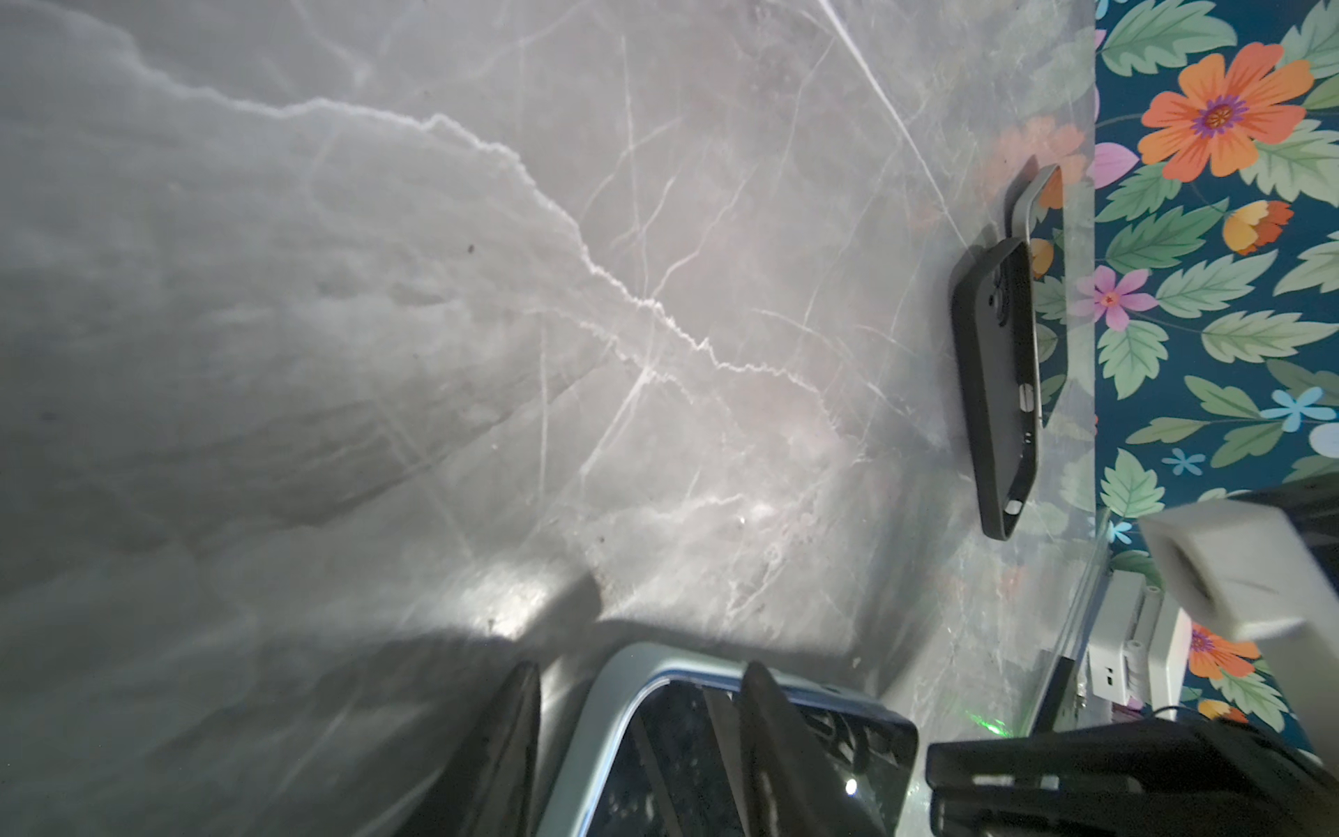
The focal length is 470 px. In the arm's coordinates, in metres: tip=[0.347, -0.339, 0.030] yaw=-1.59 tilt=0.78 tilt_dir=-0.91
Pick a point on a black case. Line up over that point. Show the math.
Black case: at (992, 294)
Spot straight below the gripper: (622, 681)
Gap right in the image ≈ 0.231 m
Gap up in the image ≈ 0.110 m
Image right, in the arm's axes = (cos(yaw), sin(yaw)) = (cos(-1.59), sin(-1.59)) = (-0.019, -1.000)
Image up, in the arm's axes = (-sin(yaw), cos(yaw)) = (1.000, -0.019)
Move = gap right * image right + gap up * image up = 0.231 * (-0.019, -1.000) + 0.110 * (1.000, -0.019) = (0.106, -0.233) m
Target = tip + move = (0.347, -0.339) + (0.106, -0.233) = (0.453, -0.572) m
Distance to move = sqrt(0.106^2 + (-0.233)^2) = 0.256 m
Lined up before moving (within 0.02 m)? 0.256 >= 0.02, so no
